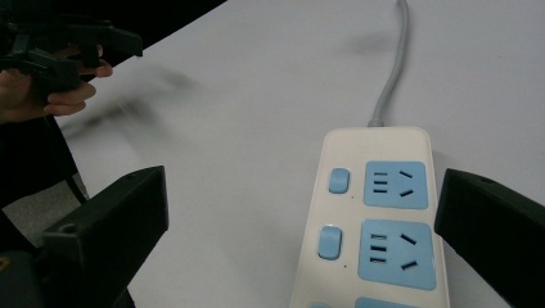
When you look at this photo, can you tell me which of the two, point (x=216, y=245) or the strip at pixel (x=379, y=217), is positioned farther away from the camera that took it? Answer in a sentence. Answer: Between the strip at pixel (x=379, y=217) and point (x=216, y=245), the one that lies farther from the camera is point (x=216, y=245).
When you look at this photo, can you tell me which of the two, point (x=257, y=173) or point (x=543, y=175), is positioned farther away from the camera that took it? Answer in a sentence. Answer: Between point (x=543, y=175) and point (x=257, y=173), the one that lies farther from the camera is point (x=257, y=173).
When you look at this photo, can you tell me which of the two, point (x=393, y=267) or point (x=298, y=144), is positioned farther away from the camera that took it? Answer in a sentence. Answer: Between point (x=298, y=144) and point (x=393, y=267), the one that lies farther from the camera is point (x=298, y=144).
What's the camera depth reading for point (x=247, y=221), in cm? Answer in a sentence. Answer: The z-distance from the camera to point (x=247, y=221) is 21.4 cm.
